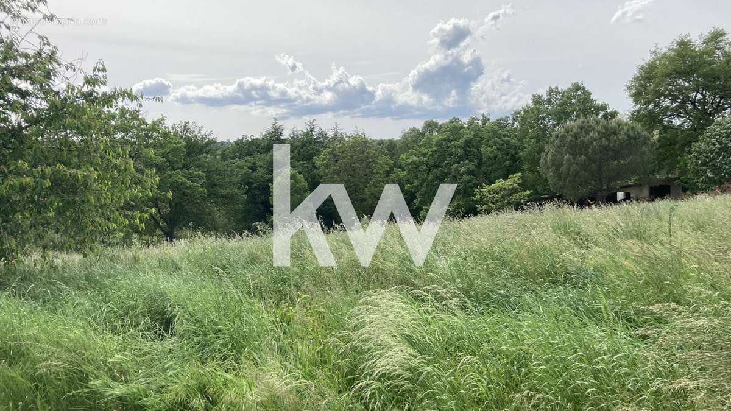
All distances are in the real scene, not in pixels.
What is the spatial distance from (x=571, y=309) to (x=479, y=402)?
141 centimetres

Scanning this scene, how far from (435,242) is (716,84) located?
35.5 m

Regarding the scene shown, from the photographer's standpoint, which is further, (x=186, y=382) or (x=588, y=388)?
(x=186, y=382)

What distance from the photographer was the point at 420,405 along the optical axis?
2.67 m

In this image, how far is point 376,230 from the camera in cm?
768

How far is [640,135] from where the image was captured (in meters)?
29.8

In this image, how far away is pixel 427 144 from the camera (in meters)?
42.7

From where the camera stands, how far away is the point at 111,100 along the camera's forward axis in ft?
23.5

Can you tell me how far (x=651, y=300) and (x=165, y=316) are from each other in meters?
4.61

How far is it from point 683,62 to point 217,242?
36.9 metres

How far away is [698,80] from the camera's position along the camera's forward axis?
30781 mm

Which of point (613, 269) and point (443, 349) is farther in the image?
point (613, 269)

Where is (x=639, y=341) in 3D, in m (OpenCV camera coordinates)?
(1.86, 0.92, 2.84)

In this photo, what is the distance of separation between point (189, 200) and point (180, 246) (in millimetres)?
26371

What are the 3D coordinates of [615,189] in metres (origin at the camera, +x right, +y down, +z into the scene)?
(18.49, -1.17, 30.94)

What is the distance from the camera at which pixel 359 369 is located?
3.10 metres

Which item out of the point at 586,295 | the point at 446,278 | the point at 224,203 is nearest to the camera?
the point at 586,295

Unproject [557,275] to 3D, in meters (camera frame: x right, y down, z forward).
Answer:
(2.05, 0.75, 4.49)

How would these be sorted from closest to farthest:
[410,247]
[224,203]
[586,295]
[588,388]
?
[588,388] → [586,295] → [410,247] → [224,203]

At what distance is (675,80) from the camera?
31.5m

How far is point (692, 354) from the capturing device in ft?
7.61

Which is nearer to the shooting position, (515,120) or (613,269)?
(613,269)

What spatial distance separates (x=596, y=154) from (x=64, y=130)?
103 feet
